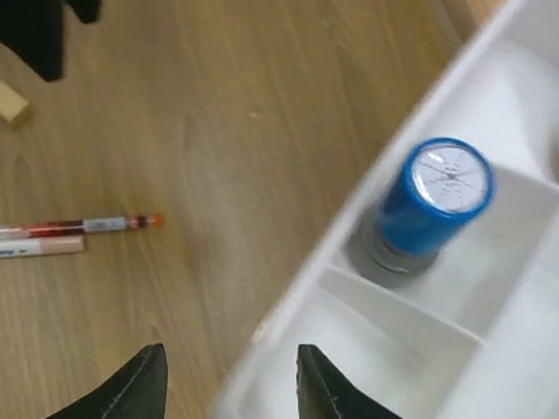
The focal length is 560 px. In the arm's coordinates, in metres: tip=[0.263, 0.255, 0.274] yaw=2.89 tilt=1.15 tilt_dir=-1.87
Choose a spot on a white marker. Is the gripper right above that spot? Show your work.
White marker: at (37, 246)
Going straight down, the gripper lands at: (208, 411)
Offset right in the picture ≈ -0.128 m
Offset up in the picture ≈ 0.120 m
Picture right, in the arm's axes = (cos(yaw), sin(yaw)) = (cos(2.89), sin(2.89)) = (-0.969, 0.249)
Picture up, in the arm's axes = (-sin(yaw), cos(yaw)) = (-0.249, -0.969)
Move = offset right × picture right + offset up × picture up = -0.128 × (-0.969, 0.249) + 0.120 × (-0.249, -0.969) = (0.094, -0.148) m
New position = tip + move = (0.263, 0.255) + (0.094, -0.148) = (0.357, 0.107) m
Length of the move = √(0.094² + (-0.148)²) = 0.175 m
Lined up (within 0.02 m)? 0.175 ≥ 0.02, so no
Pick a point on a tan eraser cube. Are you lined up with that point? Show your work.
Tan eraser cube: at (2, 99)
Going straight down, the gripper lands at: (208, 411)
Offset right in the picture ≈ -0.165 m
Offset up in the picture ≈ 0.240 m
Picture right, in the arm's axes = (cos(yaw), sin(yaw)) = (cos(2.89), sin(2.89)) = (-0.969, 0.249)
Picture up, in the arm's axes = (-sin(yaw), cos(yaw)) = (-0.249, -0.969)
Move = offset right × picture right + offset up × picture up = -0.165 × (-0.969, 0.249) + 0.240 × (-0.249, -0.969) = (0.100, -0.274) m
New position = tip + move = (0.263, 0.255) + (0.100, -0.274) = (0.363, -0.019) m
Length of the move = √(0.100² + (-0.274)²) = 0.292 m
Lined up (within 0.02 m)? 0.292 ≥ 0.02, so no
